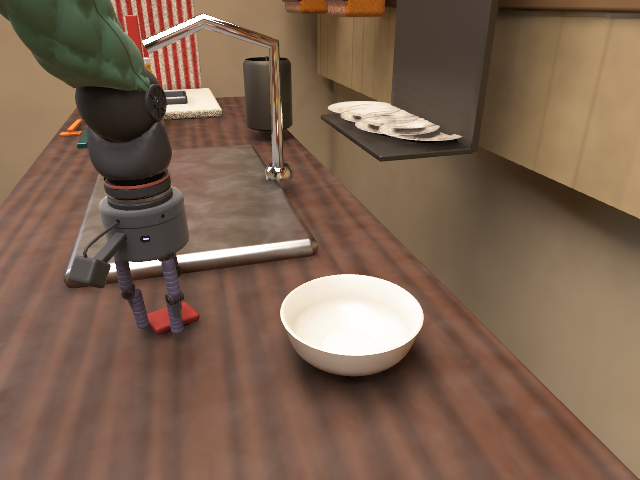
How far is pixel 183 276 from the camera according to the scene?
0.697m

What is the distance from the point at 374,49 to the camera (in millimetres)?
2015

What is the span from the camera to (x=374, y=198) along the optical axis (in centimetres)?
251.4

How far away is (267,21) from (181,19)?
0.880 m

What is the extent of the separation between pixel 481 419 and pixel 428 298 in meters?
0.208

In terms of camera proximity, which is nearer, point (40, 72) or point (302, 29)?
point (40, 72)

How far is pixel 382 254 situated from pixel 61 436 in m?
0.479

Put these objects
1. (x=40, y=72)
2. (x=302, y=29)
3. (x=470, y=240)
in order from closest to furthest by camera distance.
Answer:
(x=470, y=240)
(x=40, y=72)
(x=302, y=29)

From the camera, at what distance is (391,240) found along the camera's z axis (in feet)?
2.630

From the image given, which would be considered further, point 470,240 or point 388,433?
point 470,240

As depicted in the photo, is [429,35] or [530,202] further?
[530,202]

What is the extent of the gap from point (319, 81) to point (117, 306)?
248.5 cm

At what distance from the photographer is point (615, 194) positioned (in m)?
0.978

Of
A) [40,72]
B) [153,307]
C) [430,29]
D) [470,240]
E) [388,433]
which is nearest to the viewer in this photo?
[388,433]

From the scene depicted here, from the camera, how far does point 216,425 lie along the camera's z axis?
17.78 inches

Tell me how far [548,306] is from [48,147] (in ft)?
4.661

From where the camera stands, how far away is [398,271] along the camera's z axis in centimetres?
70.9

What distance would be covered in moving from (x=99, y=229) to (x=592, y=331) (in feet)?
3.741

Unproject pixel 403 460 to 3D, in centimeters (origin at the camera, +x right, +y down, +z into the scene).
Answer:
(7.0, 18.6, 41.7)

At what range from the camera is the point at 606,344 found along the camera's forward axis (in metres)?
1.186

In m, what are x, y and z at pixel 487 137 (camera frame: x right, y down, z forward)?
(0.459, -0.281, 1.357)

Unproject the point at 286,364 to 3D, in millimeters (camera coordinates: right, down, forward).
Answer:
(-36, 133, 528)

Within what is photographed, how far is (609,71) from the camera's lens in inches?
37.64
